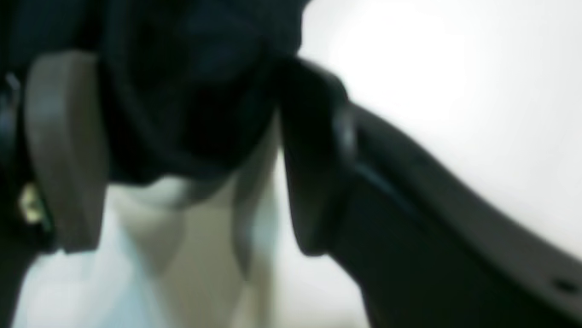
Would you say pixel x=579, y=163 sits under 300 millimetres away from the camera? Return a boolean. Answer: True
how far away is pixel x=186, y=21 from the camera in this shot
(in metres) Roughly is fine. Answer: I'd say 0.11 metres.
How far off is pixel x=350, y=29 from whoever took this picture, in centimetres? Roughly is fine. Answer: Roughly 13 centimetres from the viewpoint.
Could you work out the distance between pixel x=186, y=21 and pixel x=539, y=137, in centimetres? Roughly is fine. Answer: Close to 10 centimetres.
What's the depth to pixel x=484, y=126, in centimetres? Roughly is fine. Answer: 14 centimetres, roughly.
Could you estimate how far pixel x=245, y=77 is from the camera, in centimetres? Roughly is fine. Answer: That's 11 centimetres.
